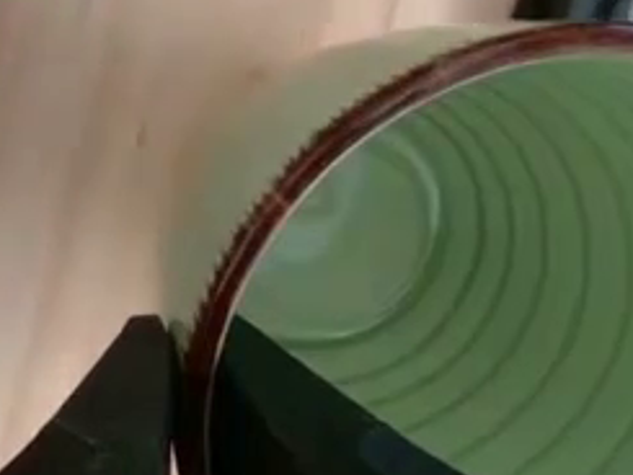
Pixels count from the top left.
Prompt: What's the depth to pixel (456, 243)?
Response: Its depth is about 0.186 meters.

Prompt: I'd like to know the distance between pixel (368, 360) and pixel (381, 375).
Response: The distance is about 0.005 meters.

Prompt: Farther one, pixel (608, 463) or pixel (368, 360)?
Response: Pixel (368, 360) is farther.

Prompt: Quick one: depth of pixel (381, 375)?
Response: About 0.181 meters.

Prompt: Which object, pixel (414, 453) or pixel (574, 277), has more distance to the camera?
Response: Farther: pixel (574, 277)

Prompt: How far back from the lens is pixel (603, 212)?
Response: 0.158 meters or so.

